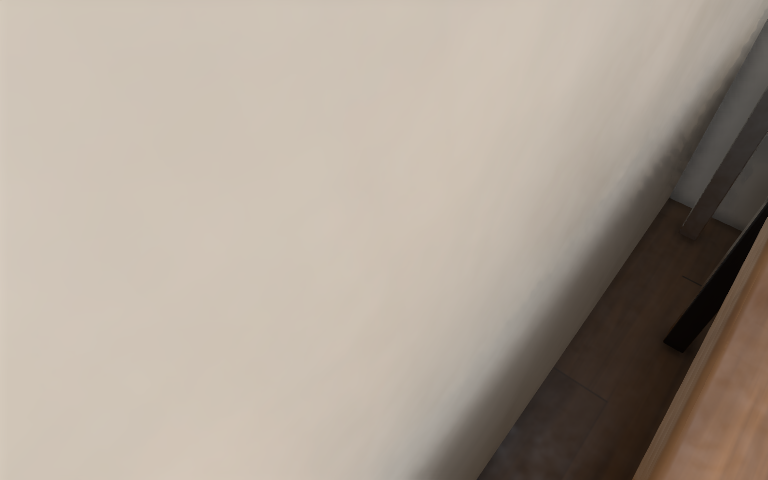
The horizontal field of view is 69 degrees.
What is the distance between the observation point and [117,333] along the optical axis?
0.400 feet

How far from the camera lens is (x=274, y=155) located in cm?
13.4

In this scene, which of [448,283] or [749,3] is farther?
[749,3]

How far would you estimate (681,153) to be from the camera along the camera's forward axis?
116.6 centimetres

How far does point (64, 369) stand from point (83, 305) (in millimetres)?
16

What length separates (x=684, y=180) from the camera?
1571 mm

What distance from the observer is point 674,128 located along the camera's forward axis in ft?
2.678

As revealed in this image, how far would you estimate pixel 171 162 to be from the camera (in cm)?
11.0

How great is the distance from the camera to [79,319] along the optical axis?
0.112 metres

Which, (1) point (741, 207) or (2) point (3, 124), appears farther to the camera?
(1) point (741, 207)

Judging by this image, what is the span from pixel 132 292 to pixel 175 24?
0.057 m

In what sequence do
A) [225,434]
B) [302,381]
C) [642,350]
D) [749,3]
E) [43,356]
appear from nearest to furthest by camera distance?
1. [43,356]
2. [225,434]
3. [302,381]
4. [749,3]
5. [642,350]

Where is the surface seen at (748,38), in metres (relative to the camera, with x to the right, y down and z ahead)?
(0.698, -0.386, 1.068)

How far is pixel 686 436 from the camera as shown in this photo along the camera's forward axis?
1.349 ft

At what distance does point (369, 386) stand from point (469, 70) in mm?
163

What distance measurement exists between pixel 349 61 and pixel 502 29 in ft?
0.277

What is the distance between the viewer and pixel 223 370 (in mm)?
164

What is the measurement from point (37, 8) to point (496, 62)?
163 millimetres

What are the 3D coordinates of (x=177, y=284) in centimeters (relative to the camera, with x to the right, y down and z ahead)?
(-4.8, 1.0, 13.0)

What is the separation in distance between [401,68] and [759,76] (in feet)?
4.778

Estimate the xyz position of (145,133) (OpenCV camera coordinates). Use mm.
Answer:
(-44, -20, 102)

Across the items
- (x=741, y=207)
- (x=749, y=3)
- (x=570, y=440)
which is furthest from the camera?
(x=741, y=207)

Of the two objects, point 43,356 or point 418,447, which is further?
point 418,447
